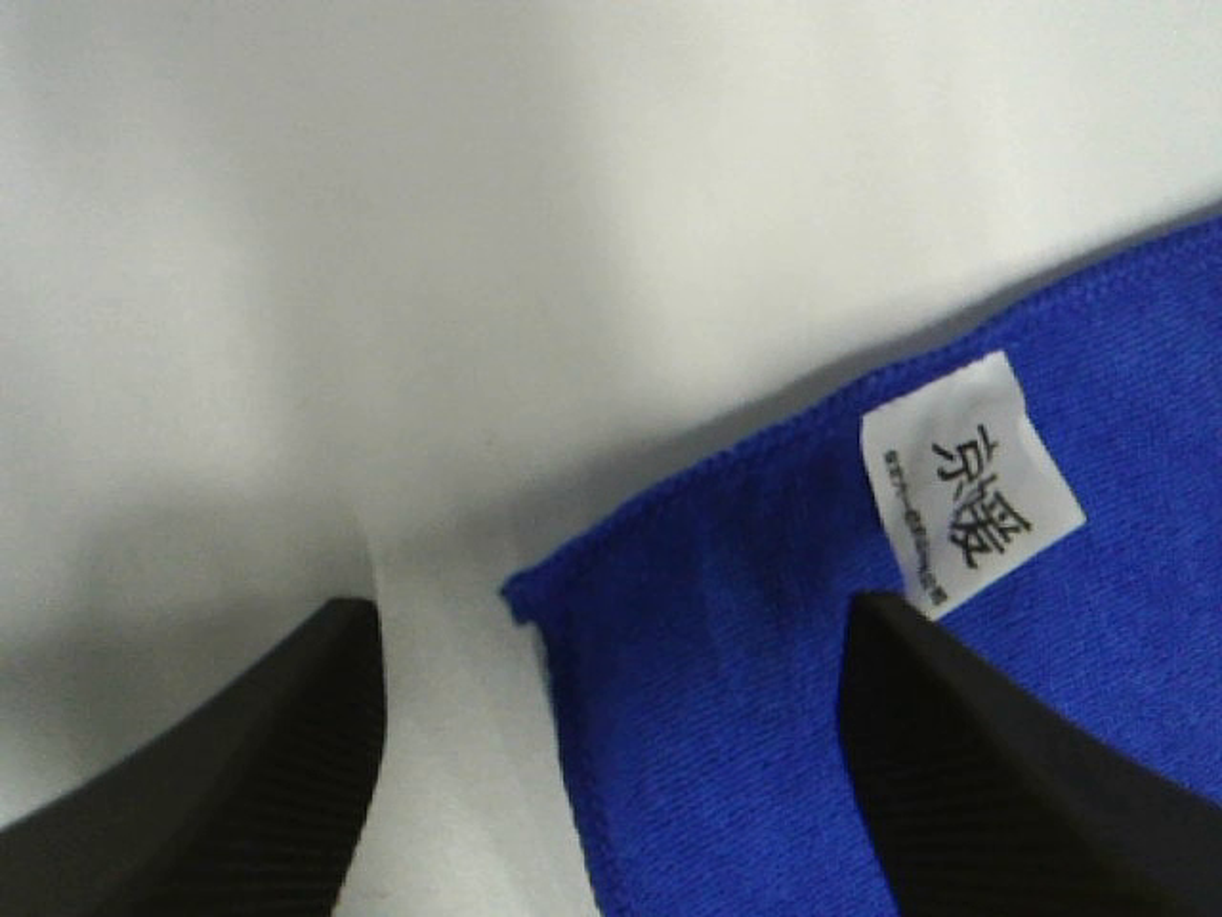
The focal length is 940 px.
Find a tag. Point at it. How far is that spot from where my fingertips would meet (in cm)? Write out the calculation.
Where the fingertips would meet: pixel (607, 664), depth ≈ 12.1 cm
Tag: pixel (972, 488), depth ≈ 13.4 cm
Ahead = object depth - fingertip depth = 13.4 - 12.1 = 1.3 cm
Right of the fingertips ≈ 5.2 cm
Down from the fingertips ≈ -2.2 cm
Straight-line distance = sqrt(ahead^2 + right^2 + down^2) = sqrt(1.3^2 + 5.2^2 + (-2.2)^2) = 5.8 cm
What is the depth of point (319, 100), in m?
0.12
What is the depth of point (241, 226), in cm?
11.4
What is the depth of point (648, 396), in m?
0.13
